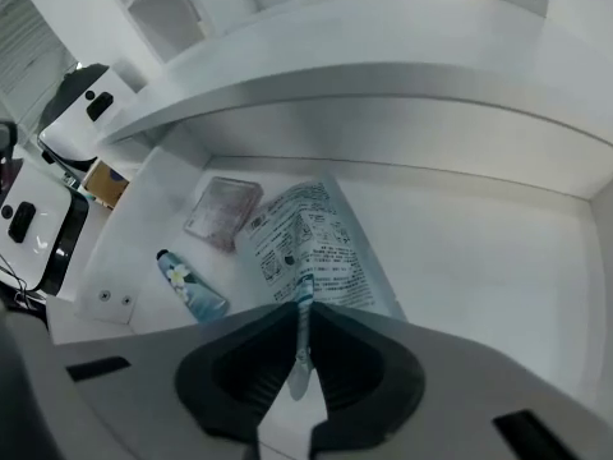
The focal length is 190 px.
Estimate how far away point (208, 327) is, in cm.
6.8
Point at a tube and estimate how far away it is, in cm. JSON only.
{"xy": [189, 286], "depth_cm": 17.3}
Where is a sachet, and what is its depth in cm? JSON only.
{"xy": [313, 243], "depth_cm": 13.2}
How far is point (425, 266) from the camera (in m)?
0.14
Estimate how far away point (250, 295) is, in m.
0.17
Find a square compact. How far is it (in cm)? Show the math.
Position in the image: (222, 210)
Edge pixels: (207, 242), (239, 181)
Apparent span = sqrt((239 - 207)^2 + (242 - 181)^2) = 69 px
Real span: about 8.2 cm
Depth = focal length * real span / apparent span = 190 * 8.2 / 69 = 22.6 cm
